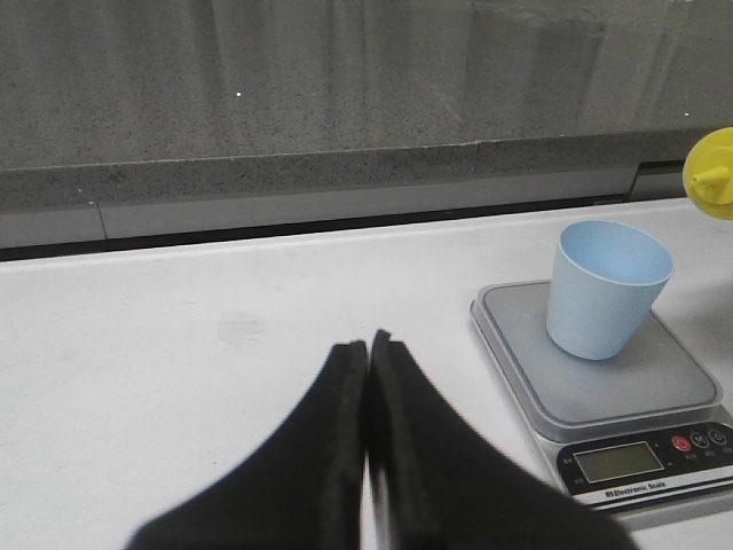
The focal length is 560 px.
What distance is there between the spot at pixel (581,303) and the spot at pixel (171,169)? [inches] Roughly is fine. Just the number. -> 15
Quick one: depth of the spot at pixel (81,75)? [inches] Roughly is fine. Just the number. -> 27
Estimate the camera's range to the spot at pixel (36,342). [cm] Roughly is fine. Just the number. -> 46
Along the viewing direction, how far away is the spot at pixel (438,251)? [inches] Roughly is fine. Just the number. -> 23
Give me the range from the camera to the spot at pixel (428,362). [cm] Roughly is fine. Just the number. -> 46
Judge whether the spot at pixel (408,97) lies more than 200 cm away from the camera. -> No
